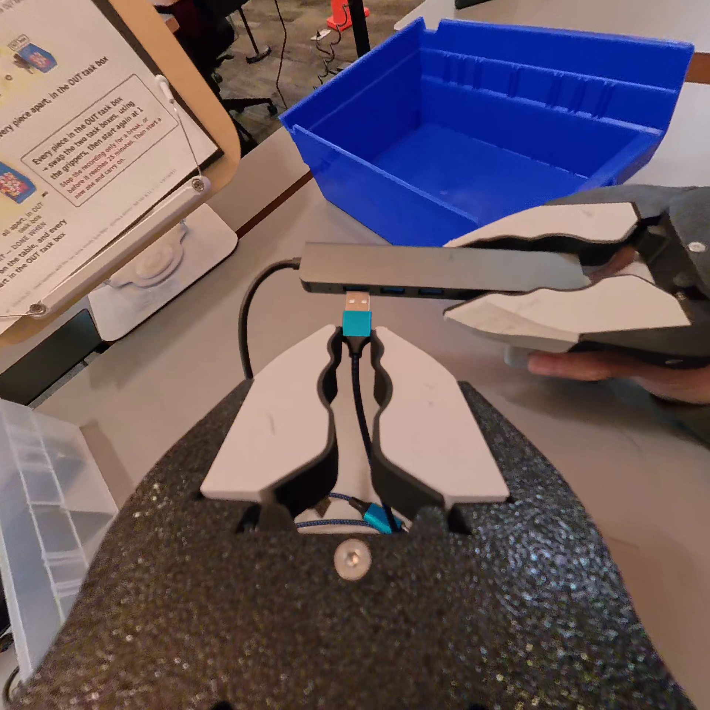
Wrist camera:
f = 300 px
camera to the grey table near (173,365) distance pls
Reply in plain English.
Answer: Around 347 mm.
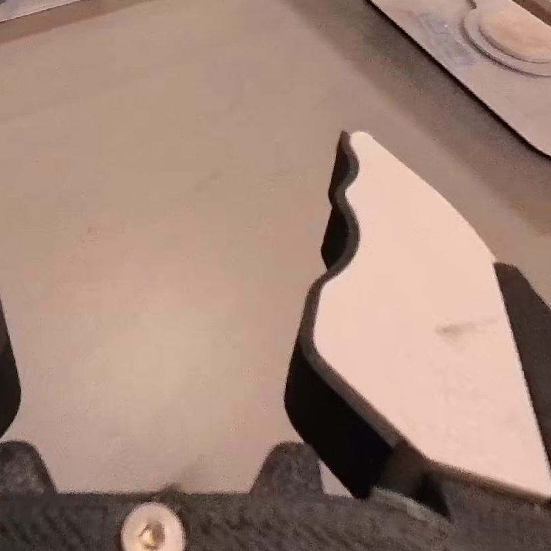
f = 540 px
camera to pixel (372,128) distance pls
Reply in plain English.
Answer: Around 369 mm.
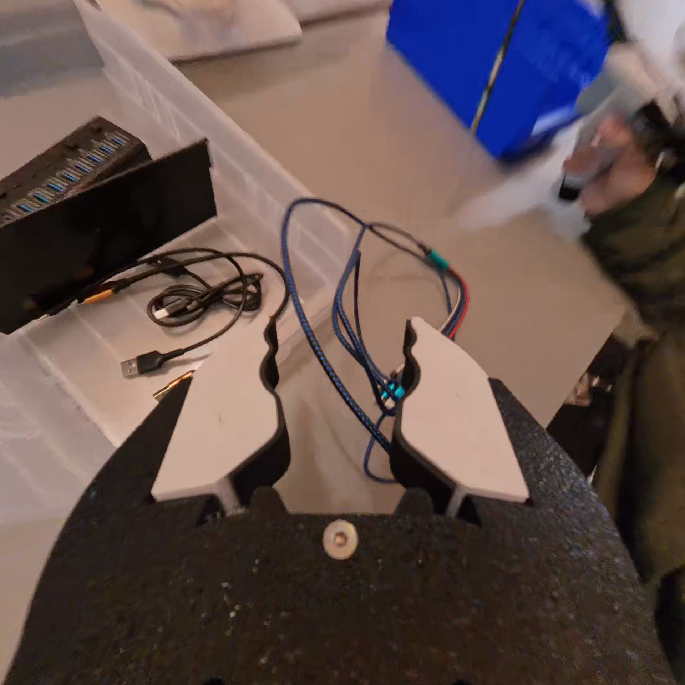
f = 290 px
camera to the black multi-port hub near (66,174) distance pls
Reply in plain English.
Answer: Around 237 mm.
